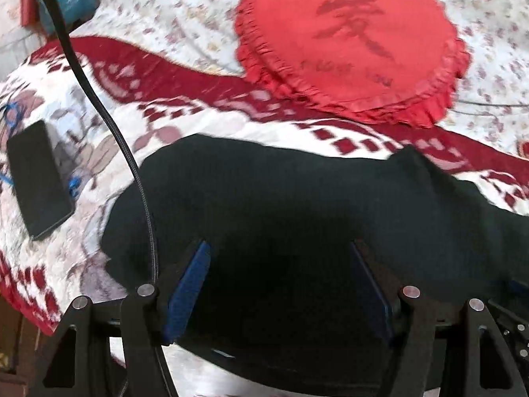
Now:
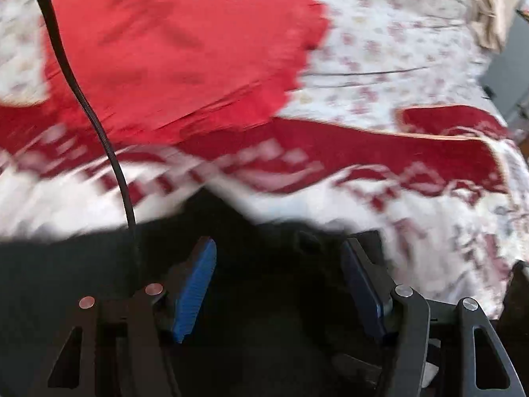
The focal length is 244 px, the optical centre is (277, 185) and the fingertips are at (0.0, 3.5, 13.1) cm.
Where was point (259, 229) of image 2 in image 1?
[455, 182]
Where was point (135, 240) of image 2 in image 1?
[362, 167]
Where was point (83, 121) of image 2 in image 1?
[290, 92]
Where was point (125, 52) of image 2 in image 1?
[334, 49]
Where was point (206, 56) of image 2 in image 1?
[395, 66]
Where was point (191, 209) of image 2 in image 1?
[399, 158]
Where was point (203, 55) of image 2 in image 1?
[393, 65]
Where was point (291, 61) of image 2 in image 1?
[447, 83]
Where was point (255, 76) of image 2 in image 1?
[425, 89]
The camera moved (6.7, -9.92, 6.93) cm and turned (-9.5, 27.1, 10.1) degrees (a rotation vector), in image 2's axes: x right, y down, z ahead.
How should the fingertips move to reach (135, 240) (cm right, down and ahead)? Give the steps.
Match in image 1: (362, 167)
Lens distortion: too large to triangulate
Depth ≈ 15.3 cm
Right of the camera ≈ -10.4 cm
Down from the camera ≈ 4.0 cm
Offset = (right, down, depth) − fingertips = (-10.4, 4.0, 15.3) − (0.0, 3.5, 13.1) = (-10.4, 0.5, 2.2) cm
If I closed now, would that point be between the fingertips? no
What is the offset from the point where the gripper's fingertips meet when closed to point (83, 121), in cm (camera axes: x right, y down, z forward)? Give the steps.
Match in image 1: (290, 92)
Lens distortion: too large to triangulate
Depth ≈ 20.7 cm
Right of the camera ≈ -22.4 cm
Down from the camera ≈ -7.4 cm
Offset = (right, down, depth) − fingertips = (-22.4, -7.4, 20.7) − (0.0, 3.5, 13.1) = (-22.4, -10.9, 7.6) cm
If I closed now, would that point be between the fingertips? no
